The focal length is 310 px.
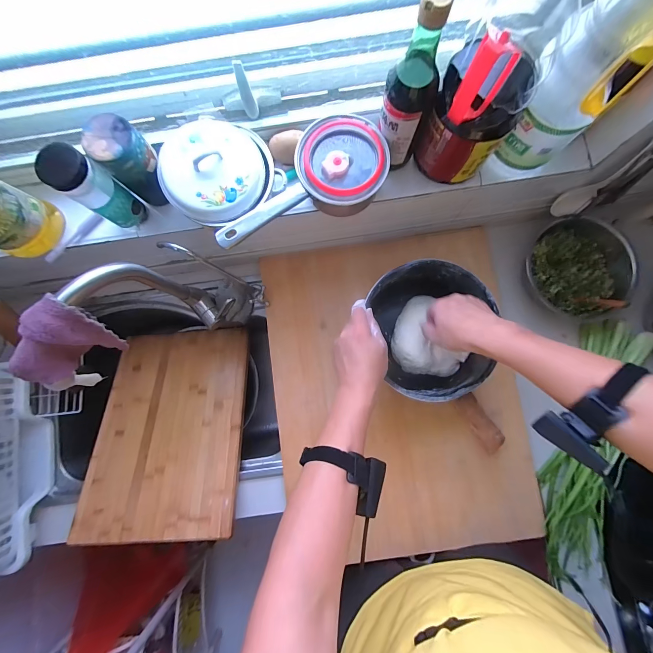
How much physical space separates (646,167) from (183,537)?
3.396ft

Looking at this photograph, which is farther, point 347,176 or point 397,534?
point 397,534

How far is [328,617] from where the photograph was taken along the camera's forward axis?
0.932 ft

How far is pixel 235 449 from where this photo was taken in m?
0.66

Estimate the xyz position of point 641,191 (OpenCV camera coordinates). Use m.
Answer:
(0.660, -0.282, 0.650)

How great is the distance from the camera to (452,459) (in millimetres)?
637

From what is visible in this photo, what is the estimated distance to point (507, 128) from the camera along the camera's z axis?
425 millimetres

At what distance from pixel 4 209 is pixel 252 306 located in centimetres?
40.6

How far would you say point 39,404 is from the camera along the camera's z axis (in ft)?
2.20

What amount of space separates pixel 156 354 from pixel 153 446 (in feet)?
0.74

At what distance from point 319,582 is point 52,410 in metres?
0.73

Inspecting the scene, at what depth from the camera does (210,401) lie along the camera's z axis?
719 millimetres

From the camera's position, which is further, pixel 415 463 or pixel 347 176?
pixel 415 463

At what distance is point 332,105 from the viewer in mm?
494

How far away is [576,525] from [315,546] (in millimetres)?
628

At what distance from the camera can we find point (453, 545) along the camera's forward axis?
611 millimetres

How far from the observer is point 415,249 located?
2.303ft

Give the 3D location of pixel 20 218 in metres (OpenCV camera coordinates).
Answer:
(-0.468, -0.165, 0.474)

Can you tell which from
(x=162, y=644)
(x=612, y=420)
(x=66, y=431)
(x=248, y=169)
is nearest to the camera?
(x=612, y=420)

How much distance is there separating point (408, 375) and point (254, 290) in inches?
14.73

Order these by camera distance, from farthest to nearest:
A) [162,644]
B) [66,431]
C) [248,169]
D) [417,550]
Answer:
[162,644] → [66,431] → [417,550] → [248,169]

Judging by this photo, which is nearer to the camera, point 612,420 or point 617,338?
point 612,420

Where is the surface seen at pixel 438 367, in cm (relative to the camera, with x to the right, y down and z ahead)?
(21.8, 7.9, 60.1)
